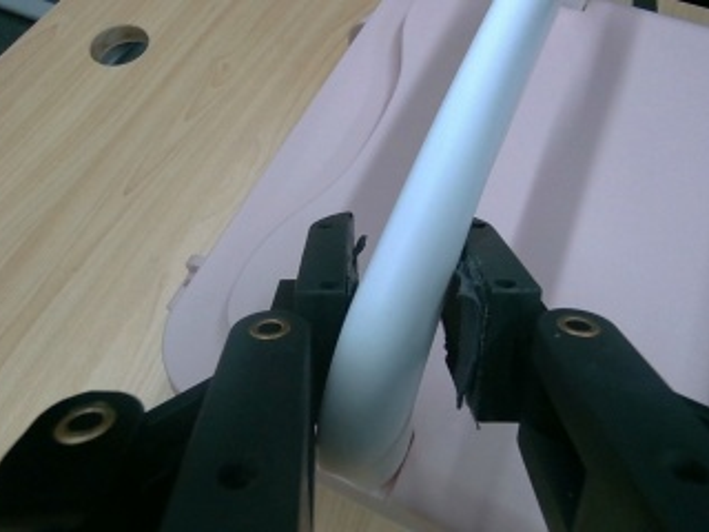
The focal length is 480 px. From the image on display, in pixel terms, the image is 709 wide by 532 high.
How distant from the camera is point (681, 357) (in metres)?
0.157

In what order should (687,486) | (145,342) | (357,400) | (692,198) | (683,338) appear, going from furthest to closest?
(145,342)
(692,198)
(683,338)
(357,400)
(687,486)

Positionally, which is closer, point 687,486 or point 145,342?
point 687,486

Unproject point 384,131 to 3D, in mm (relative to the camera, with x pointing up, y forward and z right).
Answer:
(56, 202, 13)

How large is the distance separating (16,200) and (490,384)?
378 mm

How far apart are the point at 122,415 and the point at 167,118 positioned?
0.361m

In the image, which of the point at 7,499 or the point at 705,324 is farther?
the point at 705,324

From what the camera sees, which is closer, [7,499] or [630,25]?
[7,499]

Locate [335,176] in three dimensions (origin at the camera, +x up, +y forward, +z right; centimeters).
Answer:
(3.6, 19.5, -0.8)

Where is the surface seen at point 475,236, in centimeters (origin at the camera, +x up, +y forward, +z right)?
(0.6, 10.1, 2.5)

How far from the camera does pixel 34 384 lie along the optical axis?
0.286 m

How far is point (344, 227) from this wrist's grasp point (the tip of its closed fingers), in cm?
1.5

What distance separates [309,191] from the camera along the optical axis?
0.633 feet

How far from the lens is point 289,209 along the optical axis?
18.9 centimetres

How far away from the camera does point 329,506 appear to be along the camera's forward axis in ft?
0.825

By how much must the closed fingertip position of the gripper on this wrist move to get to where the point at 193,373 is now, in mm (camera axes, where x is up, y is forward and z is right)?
(-40, 50, -59)

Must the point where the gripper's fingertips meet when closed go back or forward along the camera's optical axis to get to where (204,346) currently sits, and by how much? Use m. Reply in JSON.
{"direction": "forward", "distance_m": 0.055}

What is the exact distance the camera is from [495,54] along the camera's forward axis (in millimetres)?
110

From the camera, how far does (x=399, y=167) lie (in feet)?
0.638

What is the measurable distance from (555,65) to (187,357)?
0.649 ft

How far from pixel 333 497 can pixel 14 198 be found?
303mm

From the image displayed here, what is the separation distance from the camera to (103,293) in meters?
0.311

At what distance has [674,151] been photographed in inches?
7.62

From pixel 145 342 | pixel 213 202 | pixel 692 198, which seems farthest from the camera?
pixel 213 202

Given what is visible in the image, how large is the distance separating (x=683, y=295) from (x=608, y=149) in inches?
2.65

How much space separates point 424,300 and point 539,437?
30 mm

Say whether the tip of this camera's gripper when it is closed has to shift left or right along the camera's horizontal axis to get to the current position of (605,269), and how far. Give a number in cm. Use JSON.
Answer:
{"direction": "right", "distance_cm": 8.6}
